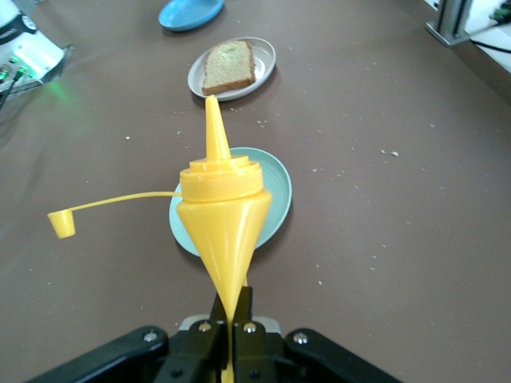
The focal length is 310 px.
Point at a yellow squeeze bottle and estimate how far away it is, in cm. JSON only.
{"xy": [222, 209], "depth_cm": 13.9}
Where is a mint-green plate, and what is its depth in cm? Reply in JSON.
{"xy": [275, 175], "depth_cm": 49.3}
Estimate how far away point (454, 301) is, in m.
0.346
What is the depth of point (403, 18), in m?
0.635
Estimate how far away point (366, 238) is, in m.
0.412
